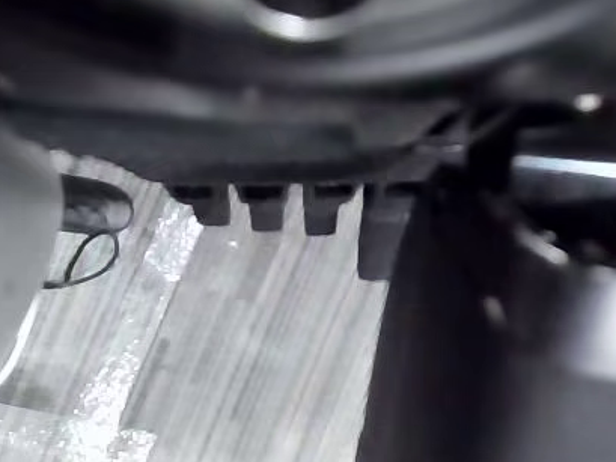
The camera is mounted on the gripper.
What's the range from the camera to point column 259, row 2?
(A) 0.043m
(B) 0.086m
(A) 0.043m
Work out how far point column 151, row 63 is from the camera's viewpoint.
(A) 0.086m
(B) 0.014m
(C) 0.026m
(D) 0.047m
(D) 0.047m
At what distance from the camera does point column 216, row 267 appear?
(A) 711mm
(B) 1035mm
(A) 711mm
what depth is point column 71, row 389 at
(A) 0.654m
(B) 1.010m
(A) 0.654m
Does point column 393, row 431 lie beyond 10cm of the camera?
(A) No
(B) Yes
(A) No
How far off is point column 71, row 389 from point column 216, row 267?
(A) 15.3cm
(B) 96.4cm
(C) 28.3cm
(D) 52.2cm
(C) 28.3cm
